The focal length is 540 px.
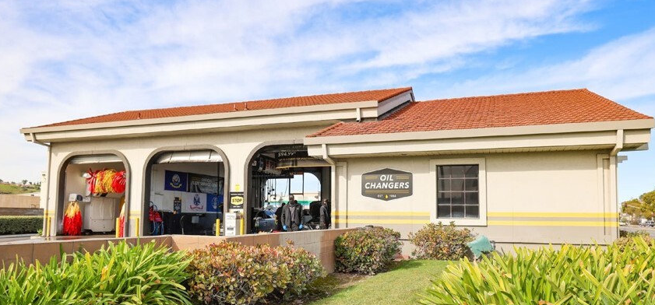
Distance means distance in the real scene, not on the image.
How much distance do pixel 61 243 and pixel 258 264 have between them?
2659 mm

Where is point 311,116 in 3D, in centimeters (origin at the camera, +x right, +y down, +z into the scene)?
(-48, -108, 1601)

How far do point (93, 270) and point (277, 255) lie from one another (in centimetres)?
286

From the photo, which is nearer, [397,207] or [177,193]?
[397,207]

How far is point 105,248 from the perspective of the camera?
811cm

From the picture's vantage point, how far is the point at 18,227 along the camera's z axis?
30.8 metres

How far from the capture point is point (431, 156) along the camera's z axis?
14127mm

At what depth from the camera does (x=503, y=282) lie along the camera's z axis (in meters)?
4.23

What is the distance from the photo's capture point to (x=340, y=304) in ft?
26.7

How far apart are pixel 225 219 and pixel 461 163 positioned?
7.47 m

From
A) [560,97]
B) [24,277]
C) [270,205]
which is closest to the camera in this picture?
[24,277]

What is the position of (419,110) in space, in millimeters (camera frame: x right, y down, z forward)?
(3061, -1412, 17758)

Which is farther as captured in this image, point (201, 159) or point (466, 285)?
point (201, 159)

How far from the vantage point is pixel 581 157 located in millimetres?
12929

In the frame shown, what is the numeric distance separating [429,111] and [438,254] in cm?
580

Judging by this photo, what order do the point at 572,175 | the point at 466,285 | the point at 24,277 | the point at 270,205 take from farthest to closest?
the point at 270,205 > the point at 572,175 > the point at 24,277 > the point at 466,285

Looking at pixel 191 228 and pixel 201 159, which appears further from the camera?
pixel 191 228

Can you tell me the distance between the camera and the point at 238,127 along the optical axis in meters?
17.0

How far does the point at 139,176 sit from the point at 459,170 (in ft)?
36.9

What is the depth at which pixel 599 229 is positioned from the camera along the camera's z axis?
12.7 meters

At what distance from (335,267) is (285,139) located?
19.0 feet

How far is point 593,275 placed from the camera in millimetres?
4598

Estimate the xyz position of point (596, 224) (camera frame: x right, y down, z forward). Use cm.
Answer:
(644, 173, 1270)
